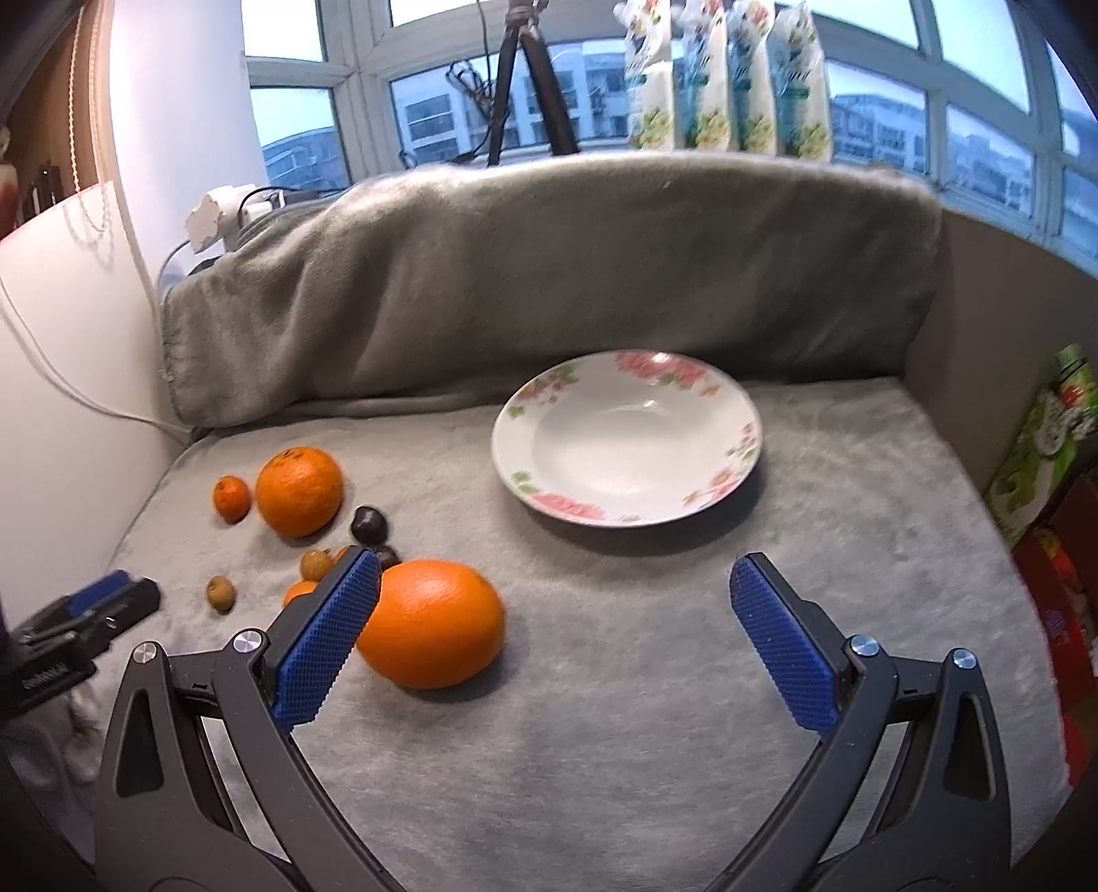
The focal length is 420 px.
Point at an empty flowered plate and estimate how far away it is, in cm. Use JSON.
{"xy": [628, 450], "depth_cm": 29.9}
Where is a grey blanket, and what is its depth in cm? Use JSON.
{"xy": [550, 275], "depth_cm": 30.0}
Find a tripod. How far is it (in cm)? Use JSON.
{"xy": [548, 89], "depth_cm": 28.6}
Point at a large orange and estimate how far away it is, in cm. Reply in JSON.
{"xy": [431, 623], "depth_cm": 16.2}
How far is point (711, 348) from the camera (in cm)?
33.2
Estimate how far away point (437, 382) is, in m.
0.381
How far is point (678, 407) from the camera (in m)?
0.316
